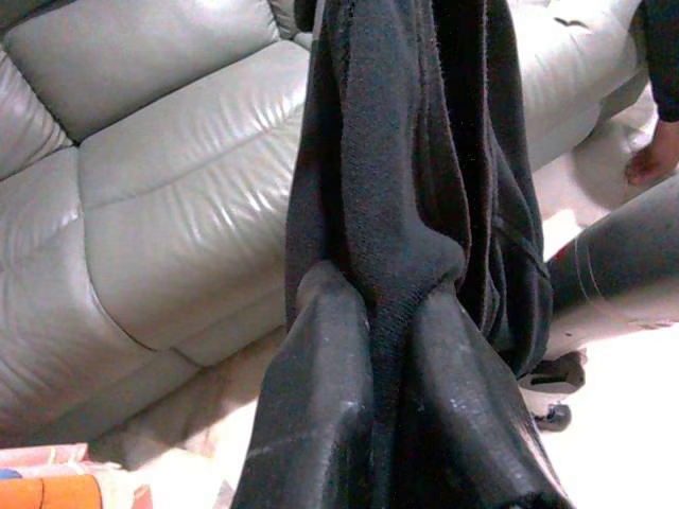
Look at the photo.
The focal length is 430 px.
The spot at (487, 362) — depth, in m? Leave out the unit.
0.061
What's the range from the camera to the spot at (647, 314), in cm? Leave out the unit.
30.4
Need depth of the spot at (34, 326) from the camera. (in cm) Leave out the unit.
58.5
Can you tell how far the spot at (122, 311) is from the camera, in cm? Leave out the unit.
60.5
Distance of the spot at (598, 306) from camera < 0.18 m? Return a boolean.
False
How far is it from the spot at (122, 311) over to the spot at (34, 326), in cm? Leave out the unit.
11.4
